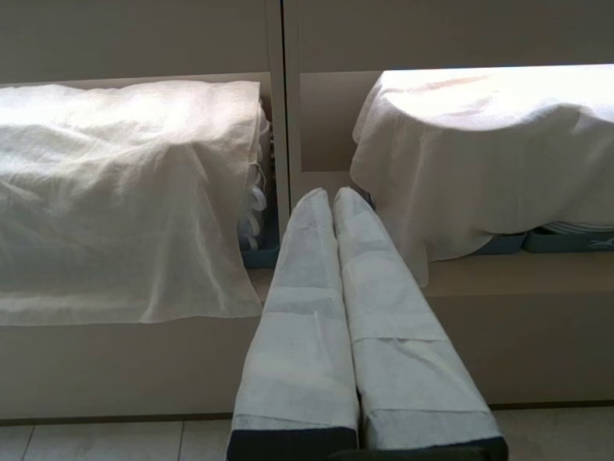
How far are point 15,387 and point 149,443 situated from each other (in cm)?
29.2

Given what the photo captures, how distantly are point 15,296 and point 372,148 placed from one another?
638mm

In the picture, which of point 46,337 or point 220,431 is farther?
point 220,431

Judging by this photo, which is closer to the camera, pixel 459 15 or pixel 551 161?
pixel 459 15

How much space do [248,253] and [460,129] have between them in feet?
1.261

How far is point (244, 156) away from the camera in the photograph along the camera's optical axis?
791 millimetres

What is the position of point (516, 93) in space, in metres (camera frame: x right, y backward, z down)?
(0.320, -0.788, -0.208)

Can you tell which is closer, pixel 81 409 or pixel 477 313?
pixel 477 313

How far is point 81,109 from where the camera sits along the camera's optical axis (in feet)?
2.777

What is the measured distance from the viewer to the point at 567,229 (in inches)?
34.40

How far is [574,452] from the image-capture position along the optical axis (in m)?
1.056

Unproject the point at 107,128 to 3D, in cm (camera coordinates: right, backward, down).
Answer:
(-32.3, -81.6, -16.6)

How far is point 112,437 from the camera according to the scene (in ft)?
3.490

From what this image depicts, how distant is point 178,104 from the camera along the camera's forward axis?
2.760 ft

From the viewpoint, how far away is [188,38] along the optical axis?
0.521 meters

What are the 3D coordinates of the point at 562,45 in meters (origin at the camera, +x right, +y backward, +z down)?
(0.268, -0.542, -0.194)

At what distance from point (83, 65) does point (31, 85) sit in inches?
17.69

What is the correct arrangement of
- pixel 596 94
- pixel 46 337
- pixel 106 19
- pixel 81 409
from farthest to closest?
pixel 81 409 → pixel 46 337 → pixel 596 94 → pixel 106 19

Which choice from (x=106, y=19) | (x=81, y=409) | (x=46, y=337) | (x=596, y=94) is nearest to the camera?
(x=106, y=19)

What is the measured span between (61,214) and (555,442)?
1058 millimetres

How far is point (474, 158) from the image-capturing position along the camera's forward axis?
76.4 cm

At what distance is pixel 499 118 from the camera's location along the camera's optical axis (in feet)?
2.489
